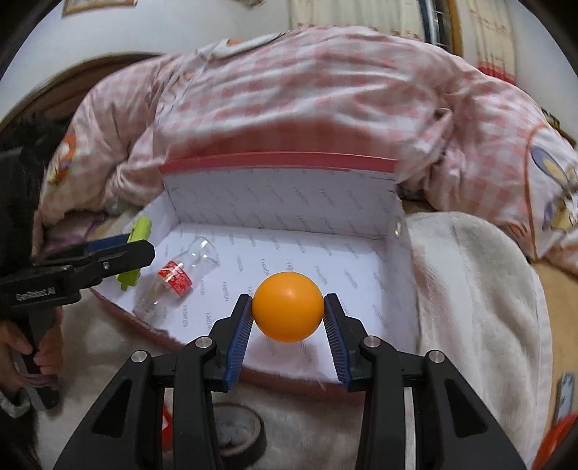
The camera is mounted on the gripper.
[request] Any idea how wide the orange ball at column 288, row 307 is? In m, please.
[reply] 0.037 metres.
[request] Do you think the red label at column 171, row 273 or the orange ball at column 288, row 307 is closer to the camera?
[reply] The orange ball.
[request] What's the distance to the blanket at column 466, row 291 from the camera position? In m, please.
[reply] 0.152 metres.
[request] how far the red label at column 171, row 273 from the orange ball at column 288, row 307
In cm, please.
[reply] 12.6 centimetres.
